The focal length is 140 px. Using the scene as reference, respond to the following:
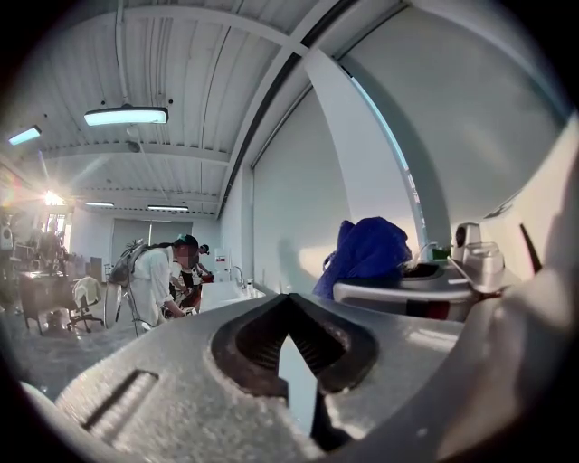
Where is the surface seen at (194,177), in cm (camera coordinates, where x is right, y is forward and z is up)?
(-202.1, 247.7, 112.7)

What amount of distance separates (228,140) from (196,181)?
54.56 inches

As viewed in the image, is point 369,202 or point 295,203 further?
point 295,203

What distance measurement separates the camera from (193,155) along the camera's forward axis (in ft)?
5.915

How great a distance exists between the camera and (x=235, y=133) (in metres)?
1.709

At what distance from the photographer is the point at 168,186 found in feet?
8.354

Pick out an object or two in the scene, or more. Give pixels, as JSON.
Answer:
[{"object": "blue cloth", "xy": [365, 253]}]

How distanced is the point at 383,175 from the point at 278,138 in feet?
5.528

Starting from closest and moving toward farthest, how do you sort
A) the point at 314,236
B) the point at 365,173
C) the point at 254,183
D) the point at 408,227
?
the point at 408,227
the point at 365,173
the point at 314,236
the point at 254,183

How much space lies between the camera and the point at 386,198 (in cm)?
47.3

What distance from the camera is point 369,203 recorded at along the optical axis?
1.769ft

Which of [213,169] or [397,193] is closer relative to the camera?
[397,193]

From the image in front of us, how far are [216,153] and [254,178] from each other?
833mm

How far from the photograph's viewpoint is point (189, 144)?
5.590ft

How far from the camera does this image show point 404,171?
51.8 cm

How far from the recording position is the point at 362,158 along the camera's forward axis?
22.46 inches

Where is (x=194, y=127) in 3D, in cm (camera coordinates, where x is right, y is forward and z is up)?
(-136.7, 144.3, 147.0)

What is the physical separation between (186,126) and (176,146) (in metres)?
0.492
